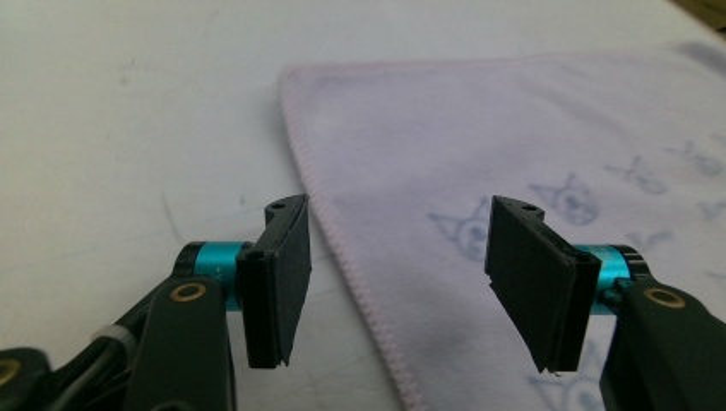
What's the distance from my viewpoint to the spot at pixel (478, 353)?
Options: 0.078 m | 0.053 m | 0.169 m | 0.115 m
0.115 m
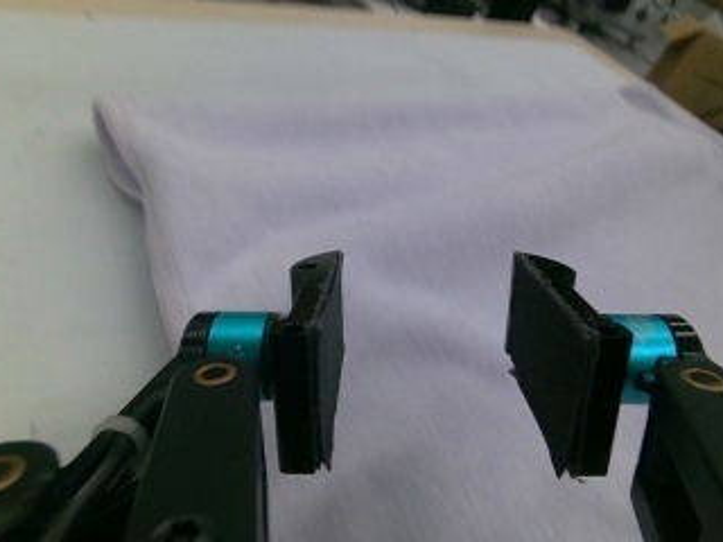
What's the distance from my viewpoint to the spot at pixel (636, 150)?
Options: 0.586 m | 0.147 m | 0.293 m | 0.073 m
0.293 m
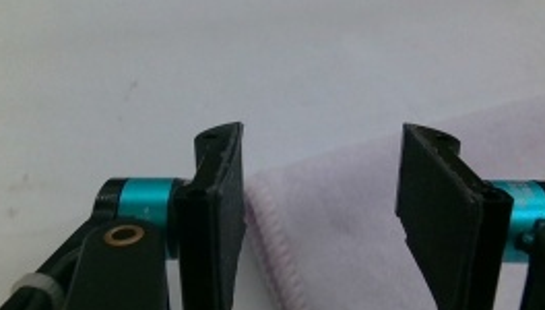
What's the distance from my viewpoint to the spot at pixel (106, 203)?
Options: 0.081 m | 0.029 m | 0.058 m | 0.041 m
0.081 m
